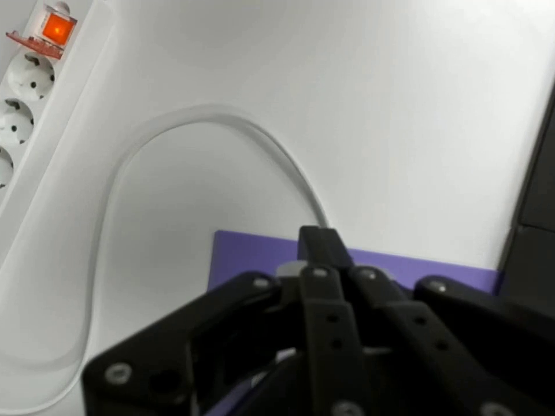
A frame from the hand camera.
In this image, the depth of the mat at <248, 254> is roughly 0.390 metres.
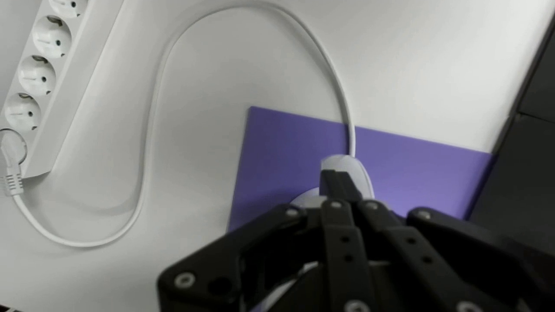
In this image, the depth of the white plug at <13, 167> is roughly 0.325 metres.
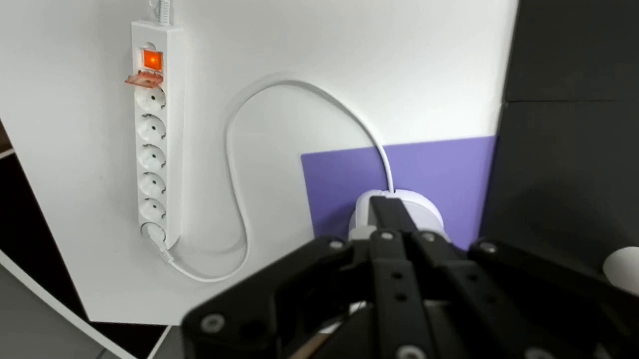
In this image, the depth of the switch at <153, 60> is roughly 0.439 metres.
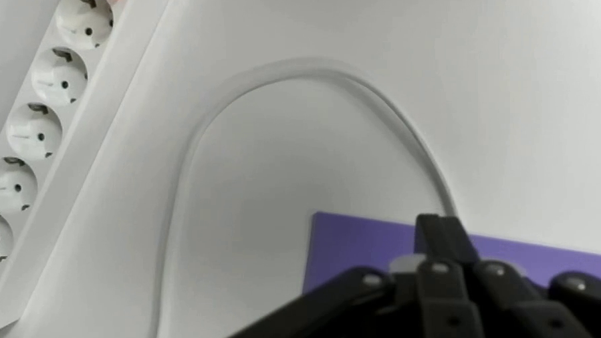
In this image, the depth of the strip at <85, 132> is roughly 0.370 metres.
